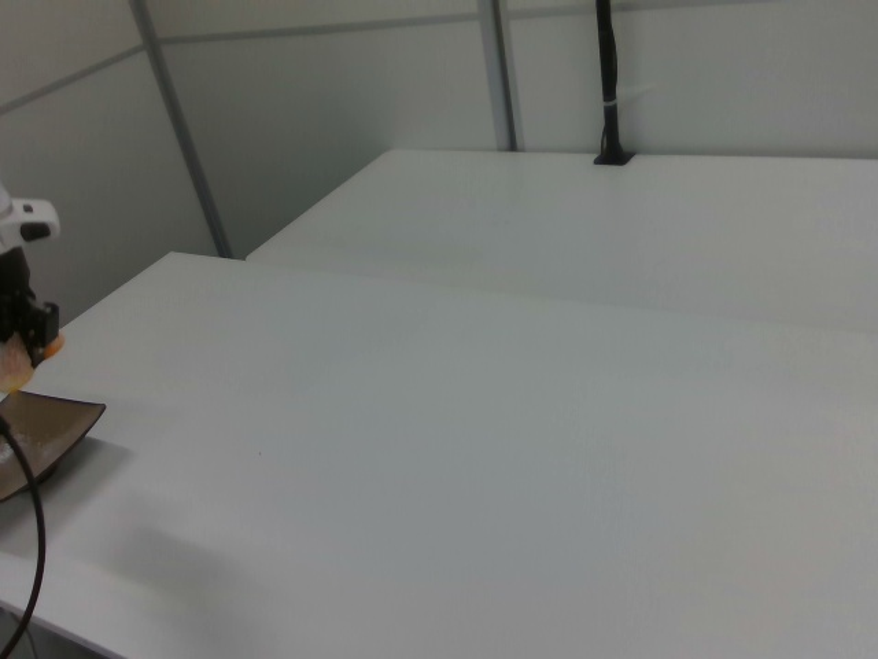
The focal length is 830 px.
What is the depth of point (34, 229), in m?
1.001
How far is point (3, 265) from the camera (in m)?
1.003
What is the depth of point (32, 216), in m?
1.000
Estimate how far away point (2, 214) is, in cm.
97.5
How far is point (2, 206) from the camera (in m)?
0.975
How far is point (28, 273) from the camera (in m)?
1.044
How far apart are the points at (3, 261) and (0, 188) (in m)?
0.087
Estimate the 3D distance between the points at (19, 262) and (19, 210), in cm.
6.6
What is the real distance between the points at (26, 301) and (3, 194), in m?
0.137
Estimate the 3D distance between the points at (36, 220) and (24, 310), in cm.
12.5
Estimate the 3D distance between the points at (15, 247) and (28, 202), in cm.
5.8
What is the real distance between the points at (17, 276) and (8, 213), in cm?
8.1
